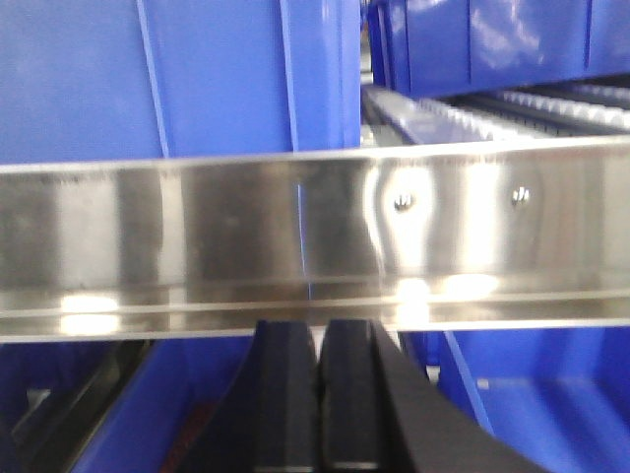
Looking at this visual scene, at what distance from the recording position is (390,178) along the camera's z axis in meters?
0.240

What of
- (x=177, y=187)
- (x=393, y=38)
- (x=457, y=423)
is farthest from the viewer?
(x=393, y=38)

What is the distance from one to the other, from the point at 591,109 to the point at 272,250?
48.0 centimetres

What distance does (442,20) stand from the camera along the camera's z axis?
0.778 meters

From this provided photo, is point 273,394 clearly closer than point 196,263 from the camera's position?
Yes

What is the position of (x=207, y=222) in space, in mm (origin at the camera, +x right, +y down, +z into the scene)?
(-55, 1, 250)

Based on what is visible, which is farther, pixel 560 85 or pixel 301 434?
pixel 560 85

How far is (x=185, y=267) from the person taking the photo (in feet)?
0.857

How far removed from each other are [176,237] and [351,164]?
0.099 m

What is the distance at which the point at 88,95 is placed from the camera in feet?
0.809

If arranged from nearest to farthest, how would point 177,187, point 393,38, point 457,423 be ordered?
1. point 457,423
2. point 177,187
3. point 393,38

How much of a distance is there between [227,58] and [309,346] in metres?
0.178

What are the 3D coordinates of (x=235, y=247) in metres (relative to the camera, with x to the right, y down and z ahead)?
(-0.041, 0.015, 0.255)

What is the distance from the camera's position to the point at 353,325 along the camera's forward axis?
0.109 m

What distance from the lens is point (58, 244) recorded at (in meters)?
0.266

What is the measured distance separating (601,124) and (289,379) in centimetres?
55.1

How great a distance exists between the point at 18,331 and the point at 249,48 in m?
0.196

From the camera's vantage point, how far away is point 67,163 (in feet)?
0.847

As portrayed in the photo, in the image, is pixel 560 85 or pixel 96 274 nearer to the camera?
pixel 96 274

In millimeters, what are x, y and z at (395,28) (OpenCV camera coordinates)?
(131, -310, 793)

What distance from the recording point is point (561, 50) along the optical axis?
0.796m

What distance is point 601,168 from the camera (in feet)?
0.774

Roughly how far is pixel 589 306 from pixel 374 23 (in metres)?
0.701
